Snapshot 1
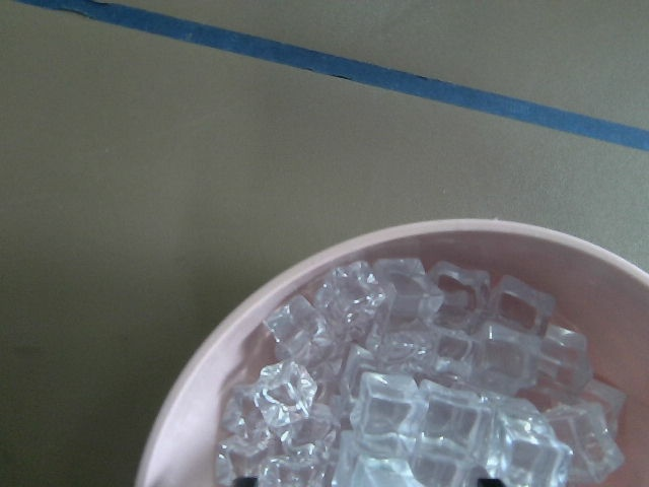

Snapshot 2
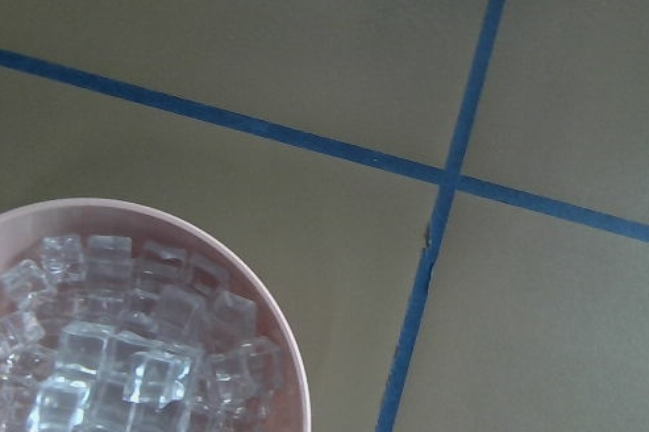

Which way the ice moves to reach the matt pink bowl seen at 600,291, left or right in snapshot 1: right.
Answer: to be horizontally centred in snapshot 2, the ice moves right.
